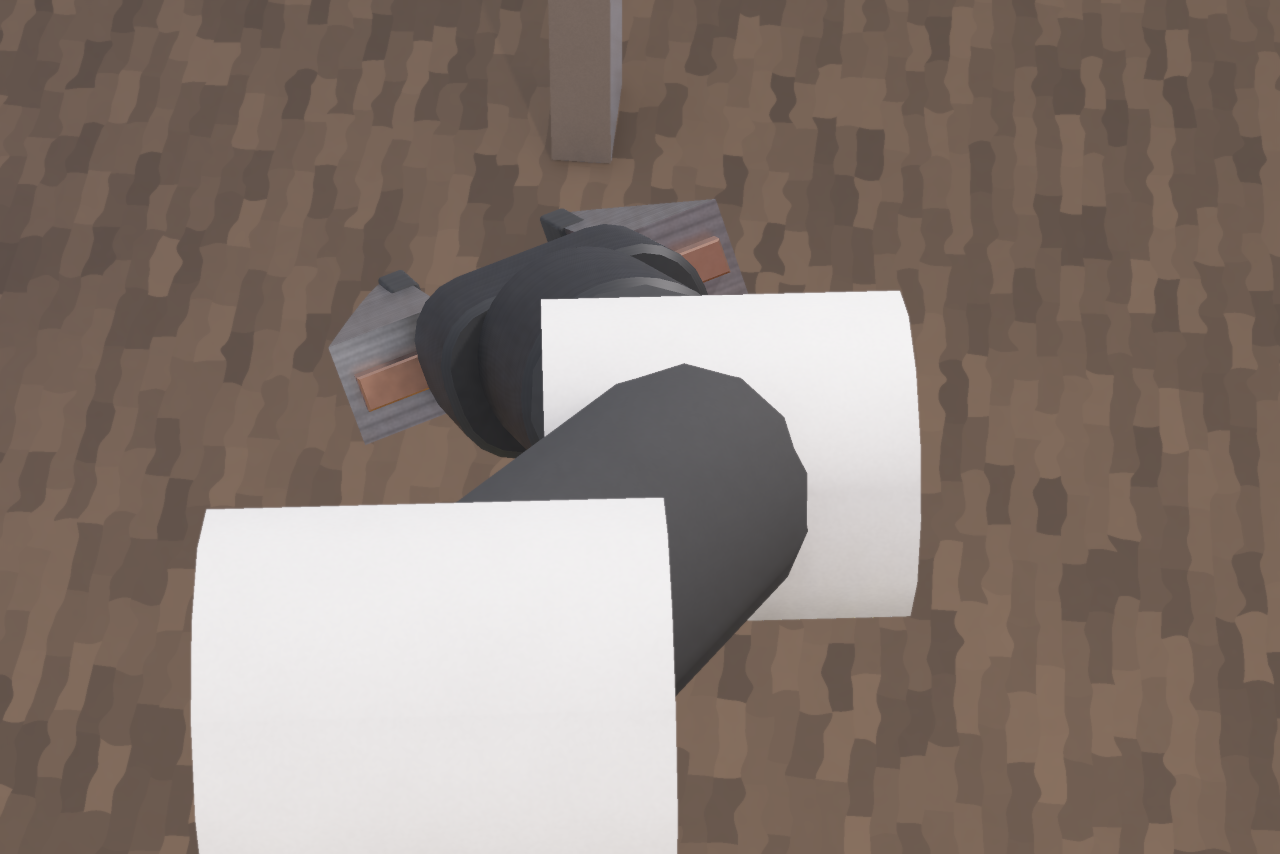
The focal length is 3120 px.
Input: depth of pixel (421, 509)
(1) 33.2 inches (2) 16.7 inches
Output: 2
Input: Depth to pixel (444, 833), please.
(1) 4.9 inches (2) 16.0 inches (3) 8.8 inches (4) 28.9 inches
Output: 2
Input: Can you tell me whether pixel (546, 317) or pixel (691, 707) is closer to the camera?
(1) pixel (691, 707) (2) pixel (546, 317)
Output: 2
Input: How far does pixel (427, 491) lie from the point of view of this shot?
(1) 89.2 inches (2) 45.8 inches
Output: 1
Input: Which is closer: pixel (466, 755), pixel (1129, 794)?
(1) pixel (1129, 794) (2) pixel (466, 755)
Output: 2
